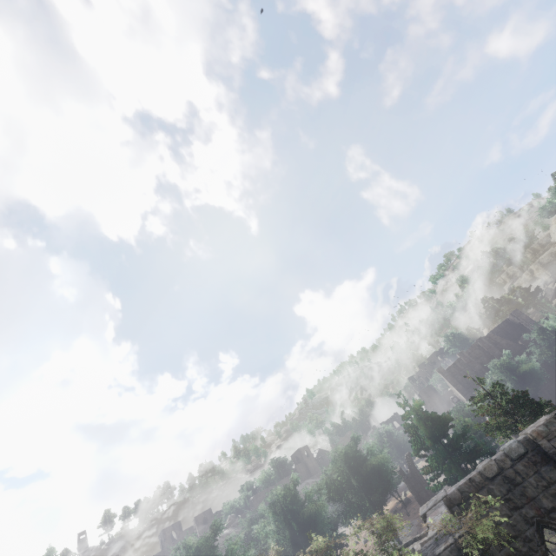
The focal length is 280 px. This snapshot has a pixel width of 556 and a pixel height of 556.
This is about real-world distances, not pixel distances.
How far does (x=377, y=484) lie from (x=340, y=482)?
483cm

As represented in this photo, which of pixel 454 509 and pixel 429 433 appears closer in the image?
pixel 454 509

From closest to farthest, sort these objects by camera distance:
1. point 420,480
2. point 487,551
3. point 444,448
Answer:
point 487,551, point 444,448, point 420,480

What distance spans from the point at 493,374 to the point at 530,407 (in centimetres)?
3603

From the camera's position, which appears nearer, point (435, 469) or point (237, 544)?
point (435, 469)

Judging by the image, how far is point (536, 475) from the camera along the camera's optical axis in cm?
978

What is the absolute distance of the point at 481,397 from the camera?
58.1 ft

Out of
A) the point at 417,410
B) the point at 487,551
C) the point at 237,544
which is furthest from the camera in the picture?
the point at 237,544

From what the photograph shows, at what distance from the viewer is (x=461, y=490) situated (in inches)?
408

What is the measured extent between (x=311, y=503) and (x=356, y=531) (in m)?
33.9

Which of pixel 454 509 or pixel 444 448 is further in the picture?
pixel 444 448

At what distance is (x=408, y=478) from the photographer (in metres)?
41.4

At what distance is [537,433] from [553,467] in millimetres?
1095

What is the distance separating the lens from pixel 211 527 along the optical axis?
94.6 ft

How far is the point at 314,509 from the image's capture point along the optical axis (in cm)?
3400

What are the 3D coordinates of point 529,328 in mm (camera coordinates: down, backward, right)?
(9963, -54500, 49305)

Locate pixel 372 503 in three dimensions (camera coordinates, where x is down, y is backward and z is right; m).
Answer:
(28.00, -34.53, 11.71)

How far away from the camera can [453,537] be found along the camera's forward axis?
6570 mm

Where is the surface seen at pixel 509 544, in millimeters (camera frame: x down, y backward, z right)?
(8927, -9320, 7762)

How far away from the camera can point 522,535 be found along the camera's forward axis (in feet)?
30.5

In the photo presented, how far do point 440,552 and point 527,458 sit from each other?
6.33 metres

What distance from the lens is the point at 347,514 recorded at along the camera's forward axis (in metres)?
35.7

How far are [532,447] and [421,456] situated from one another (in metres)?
17.8
